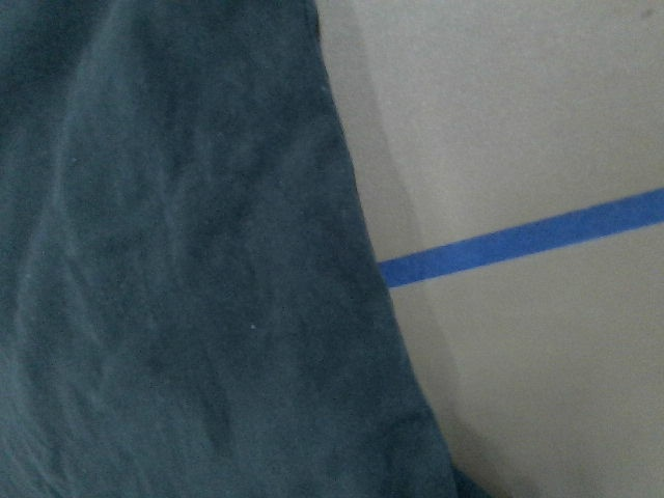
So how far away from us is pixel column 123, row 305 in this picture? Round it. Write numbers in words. Twenty centimetres.
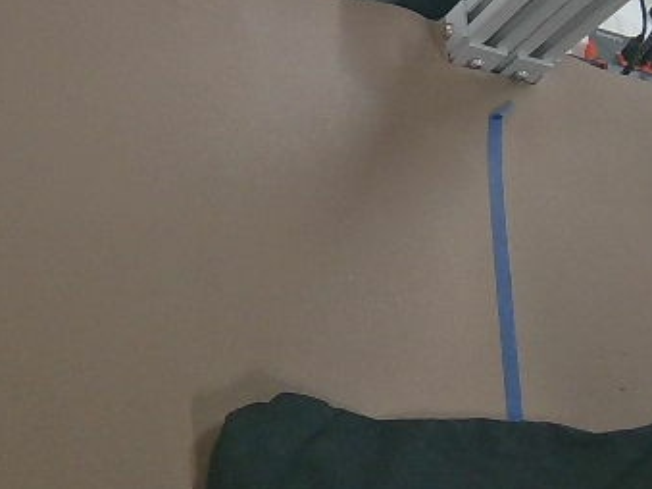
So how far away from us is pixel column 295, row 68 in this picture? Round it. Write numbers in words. Forty-nine centimetres.
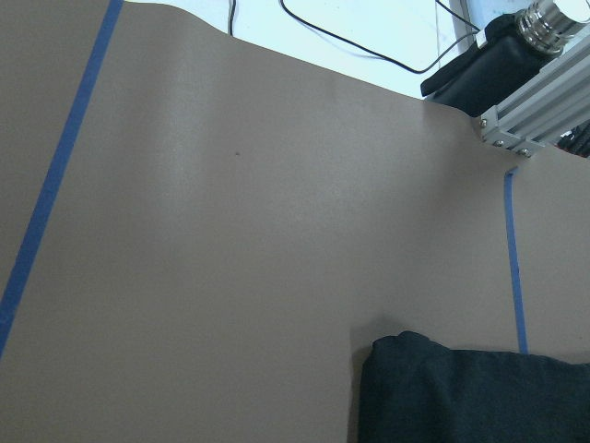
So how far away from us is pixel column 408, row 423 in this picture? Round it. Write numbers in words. Thirty centimetres.
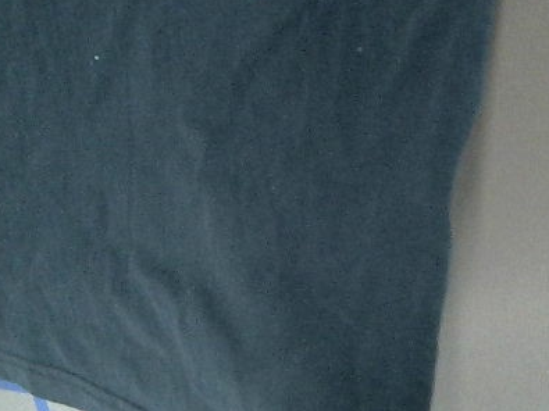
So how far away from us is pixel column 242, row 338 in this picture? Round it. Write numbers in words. Twenty-eight centimetres.
